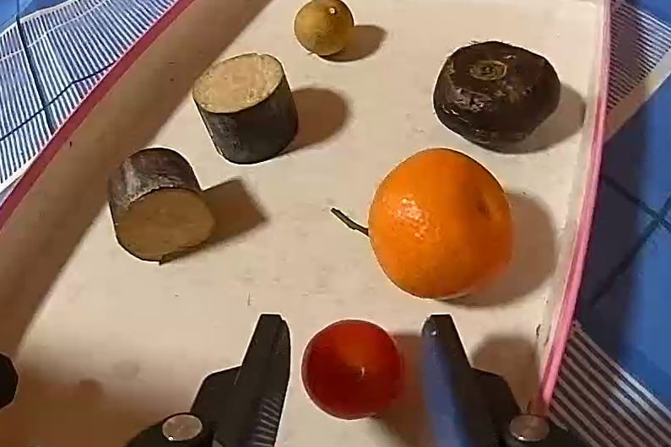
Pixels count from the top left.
Does the small tan fruit seen at column 324, row 26 measure more than 1 centimetre in width? Reply YES or NO. Answer: YES
Seen from the camera, does the small red fruit seen at column 351, row 368 appear farther or closer than the small tan fruit seen at column 324, row 26? Answer: closer
Moving the small tan fruit seen at column 324, row 26 horizontally to reach the dark round fruit seen at column 497, row 94: right or left? Answer: right
left or right: which way does the small red fruit seen at column 351, row 368 go to reach the dark round fruit seen at column 497, row 94? Answer: right
The direction from the dark round fruit seen at column 497, row 94 to the small tan fruit seen at column 324, row 26 in the image: down or up? Answer: up
